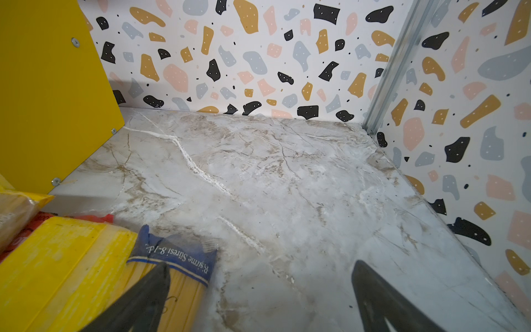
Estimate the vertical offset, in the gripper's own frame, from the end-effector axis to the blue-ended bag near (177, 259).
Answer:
down by 4.8cm
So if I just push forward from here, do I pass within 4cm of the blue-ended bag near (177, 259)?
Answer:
no
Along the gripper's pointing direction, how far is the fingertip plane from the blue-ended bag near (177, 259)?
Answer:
about 4.4cm
